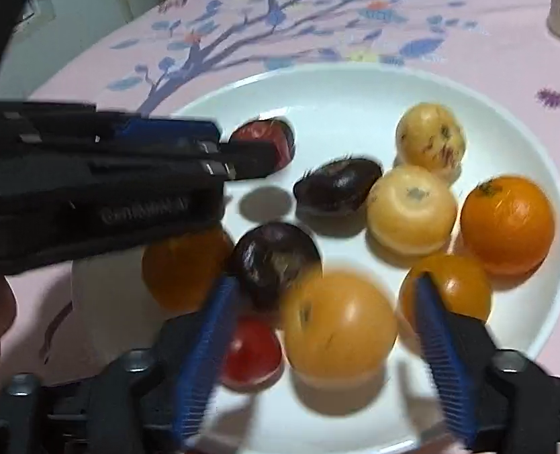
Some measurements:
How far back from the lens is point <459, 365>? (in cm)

8.0 cm

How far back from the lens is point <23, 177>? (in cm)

7.8 cm

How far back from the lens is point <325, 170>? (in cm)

20.6 cm

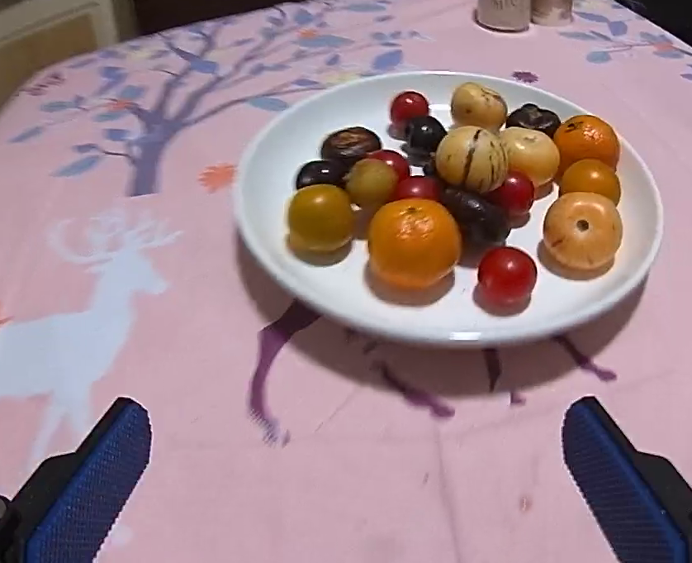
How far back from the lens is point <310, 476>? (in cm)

20.8 cm

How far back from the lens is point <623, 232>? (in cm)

26.7 cm

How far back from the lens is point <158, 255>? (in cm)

31.0 cm

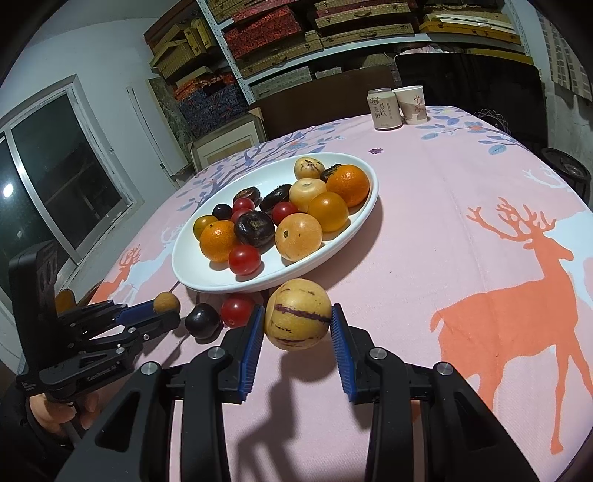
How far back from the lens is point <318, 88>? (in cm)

105.9 cm

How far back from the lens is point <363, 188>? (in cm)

21.0 cm

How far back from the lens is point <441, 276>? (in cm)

14.6 cm

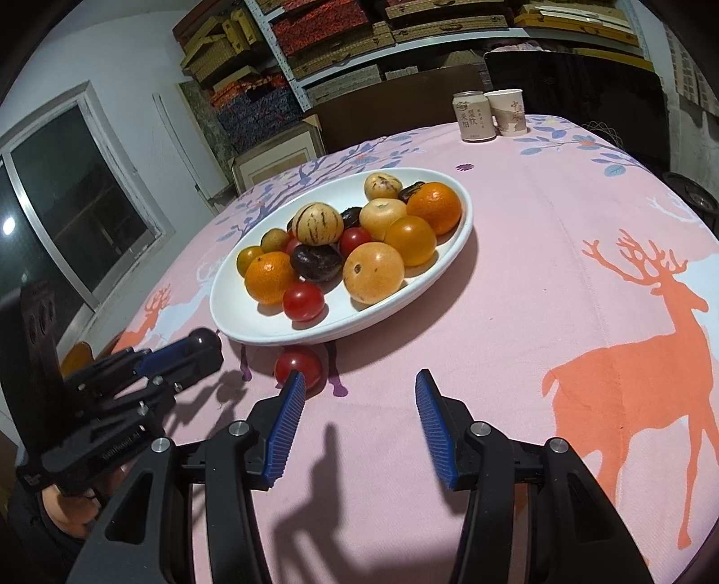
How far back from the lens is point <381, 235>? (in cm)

22.2 cm

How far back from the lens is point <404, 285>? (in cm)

19.4 cm

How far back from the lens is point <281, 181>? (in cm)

61.2 cm

